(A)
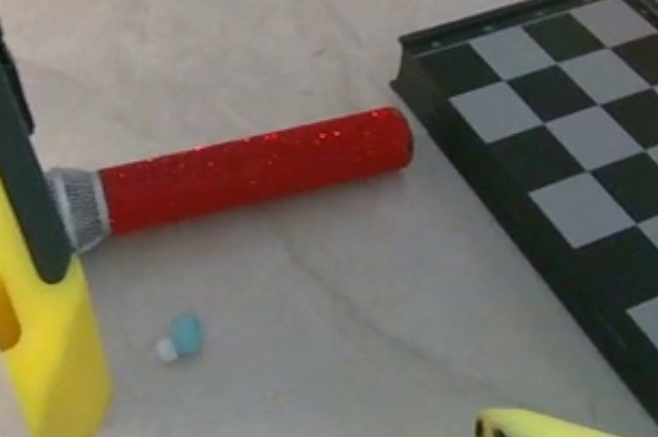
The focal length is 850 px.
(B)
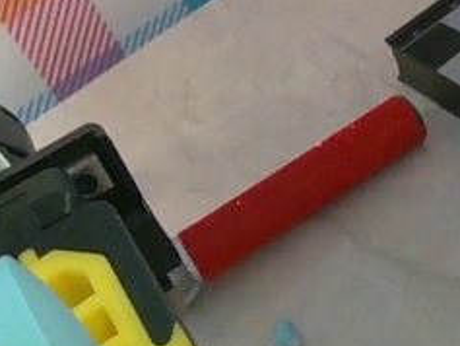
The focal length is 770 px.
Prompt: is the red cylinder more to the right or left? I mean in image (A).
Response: left

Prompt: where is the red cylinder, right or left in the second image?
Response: right

